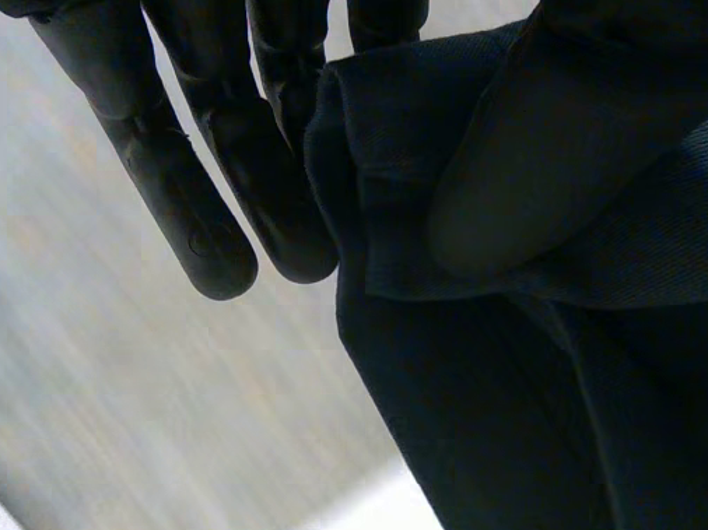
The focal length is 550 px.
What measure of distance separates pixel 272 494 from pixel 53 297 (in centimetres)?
28.7

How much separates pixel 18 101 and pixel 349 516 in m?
0.52

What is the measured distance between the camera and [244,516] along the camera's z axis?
0.55 meters

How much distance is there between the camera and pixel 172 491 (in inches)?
21.24

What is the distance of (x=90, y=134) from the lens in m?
0.52

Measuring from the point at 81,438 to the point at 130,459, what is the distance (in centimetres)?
5.1

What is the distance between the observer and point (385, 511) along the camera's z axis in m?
0.56

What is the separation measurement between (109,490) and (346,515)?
236mm

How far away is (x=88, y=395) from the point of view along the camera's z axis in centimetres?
53.1

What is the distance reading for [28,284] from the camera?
52.3 cm

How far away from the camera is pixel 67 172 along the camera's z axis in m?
0.52

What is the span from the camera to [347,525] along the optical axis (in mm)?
557

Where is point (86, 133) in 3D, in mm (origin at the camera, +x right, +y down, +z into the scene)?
(-252, -123, 524)

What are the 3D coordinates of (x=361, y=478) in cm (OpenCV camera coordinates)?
(0.8, 22.1, 55.7)

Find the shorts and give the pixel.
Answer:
[617, 435]
